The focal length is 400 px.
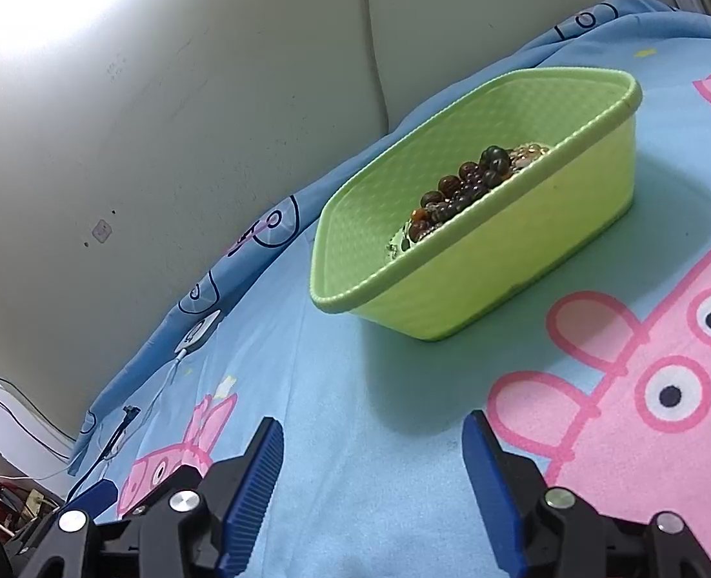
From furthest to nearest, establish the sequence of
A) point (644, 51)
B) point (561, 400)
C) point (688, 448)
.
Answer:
point (644, 51) → point (561, 400) → point (688, 448)

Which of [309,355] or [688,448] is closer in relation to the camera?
[688,448]

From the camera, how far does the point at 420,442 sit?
142 mm

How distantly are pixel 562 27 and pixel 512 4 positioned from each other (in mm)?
63

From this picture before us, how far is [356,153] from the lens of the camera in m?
0.44

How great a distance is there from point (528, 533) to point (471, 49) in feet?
1.49

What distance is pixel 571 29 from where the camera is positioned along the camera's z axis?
312 millimetres

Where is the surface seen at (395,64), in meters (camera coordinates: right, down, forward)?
(0.042, -0.250, 0.388)

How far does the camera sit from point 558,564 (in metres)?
0.05

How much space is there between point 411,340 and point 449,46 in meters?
0.36

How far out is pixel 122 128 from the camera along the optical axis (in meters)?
0.41

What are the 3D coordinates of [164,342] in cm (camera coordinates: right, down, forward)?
(-28.8, 7.5, 54.3)

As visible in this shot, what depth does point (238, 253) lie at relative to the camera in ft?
1.54

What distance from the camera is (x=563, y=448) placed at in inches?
3.94

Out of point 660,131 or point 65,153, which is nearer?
point 660,131

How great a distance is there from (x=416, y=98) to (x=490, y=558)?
1.419 feet

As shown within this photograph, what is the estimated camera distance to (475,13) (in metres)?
0.35

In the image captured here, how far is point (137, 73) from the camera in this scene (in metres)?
0.38

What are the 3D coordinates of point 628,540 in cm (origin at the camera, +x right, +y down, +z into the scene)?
(5.9, 5.2, 5.7)

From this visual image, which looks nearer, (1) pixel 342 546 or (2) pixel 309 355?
(1) pixel 342 546

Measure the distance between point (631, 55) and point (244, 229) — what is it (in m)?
0.48

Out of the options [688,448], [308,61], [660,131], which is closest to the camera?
[688,448]

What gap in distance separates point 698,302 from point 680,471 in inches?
2.31
